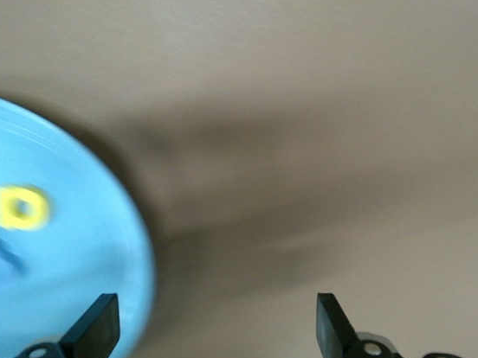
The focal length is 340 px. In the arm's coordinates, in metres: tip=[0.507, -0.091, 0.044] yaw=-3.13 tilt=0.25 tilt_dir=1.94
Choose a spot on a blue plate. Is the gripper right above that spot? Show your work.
Blue plate: at (53, 233)
Going straight down, the gripper lands at: (216, 248)
Gap right in the image ≈ -0.093 m
Gap up in the image ≈ 0.021 m
Image right, in the arm's axes = (cos(yaw), sin(yaw)) = (cos(-3.13), sin(-3.13)) = (-1.000, -0.012)
Image up, in the arm's axes = (-sin(yaw), cos(yaw)) = (0.012, -1.000)
Move = gap right * image right + gap up * image up = -0.093 * (-1.000, -0.012) + 0.021 * (0.012, -1.000) = (0.093, -0.020) m
Target = tip + move = (0.507, -0.091) + (0.093, -0.020) = (0.600, -0.111) m
Distance to move = sqrt(0.093^2 + (-0.020)^2) = 0.095 m
Lined up (within 0.02 m)? 0.095 >= 0.02, so no
